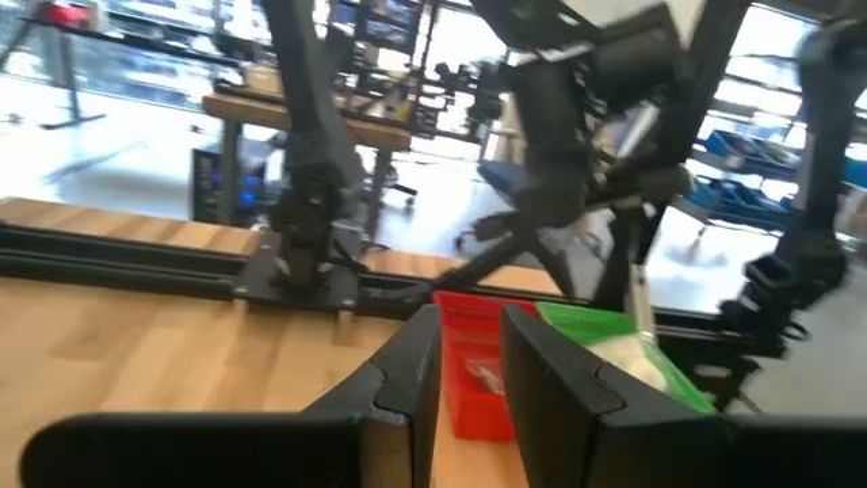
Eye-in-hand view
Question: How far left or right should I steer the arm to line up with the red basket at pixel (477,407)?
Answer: 0.8 inches to the right

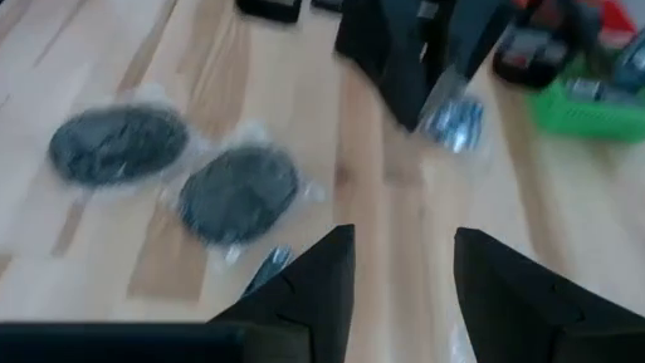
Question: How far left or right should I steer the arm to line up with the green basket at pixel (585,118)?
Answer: 8.4 inches to the right

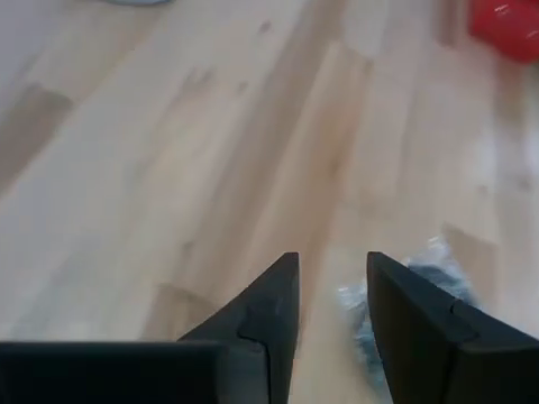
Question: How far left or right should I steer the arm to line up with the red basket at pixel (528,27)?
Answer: 9.3 inches to the right

